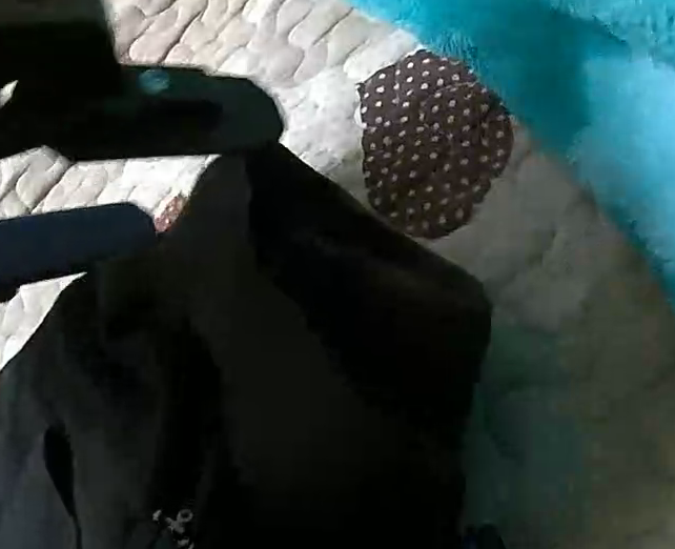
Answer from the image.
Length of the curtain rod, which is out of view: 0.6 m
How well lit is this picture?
The lighting is uneven, with a bright patch at the upper left and deep shadow over much of the rest.
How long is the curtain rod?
The curtain rod is 0.6 m long.
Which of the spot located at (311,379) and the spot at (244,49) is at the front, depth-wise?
The spot located at (311,379).
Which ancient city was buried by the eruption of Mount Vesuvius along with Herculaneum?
Pompeii was buried along with Herculaneum when Vesuvius erupted in 79 AD.
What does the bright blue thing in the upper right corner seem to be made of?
Soft, fluffy plush fabric
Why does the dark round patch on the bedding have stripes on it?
It doesn't have stripes; the patch is covered in small pale polka dots.
